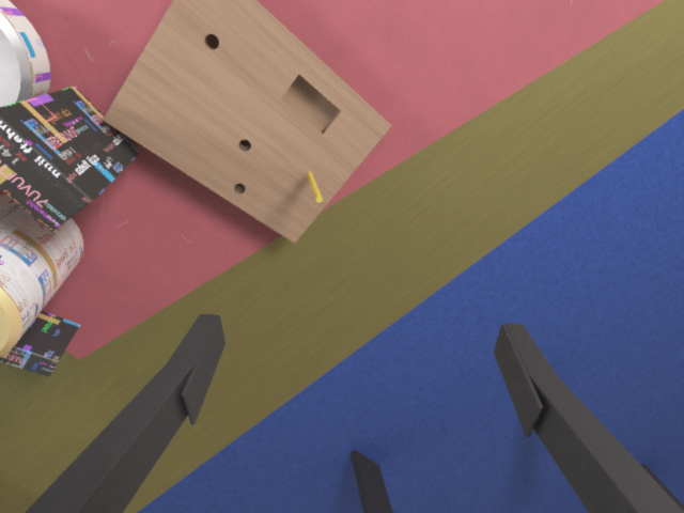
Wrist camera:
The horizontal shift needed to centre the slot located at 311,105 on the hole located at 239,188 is 83 millimetres.
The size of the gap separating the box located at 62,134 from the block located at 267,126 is 4 millimetres.
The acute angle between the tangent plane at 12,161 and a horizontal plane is 0°.
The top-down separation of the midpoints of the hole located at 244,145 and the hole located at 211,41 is 69 millimetres.
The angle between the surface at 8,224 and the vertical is 0°.
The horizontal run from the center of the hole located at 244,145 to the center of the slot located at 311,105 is 57 millimetres.
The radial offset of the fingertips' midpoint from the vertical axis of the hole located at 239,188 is 53 millimetres.
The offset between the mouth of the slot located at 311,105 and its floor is 10 millimetres.
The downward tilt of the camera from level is 59°.
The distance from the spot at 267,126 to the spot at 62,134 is 126 millimetres.
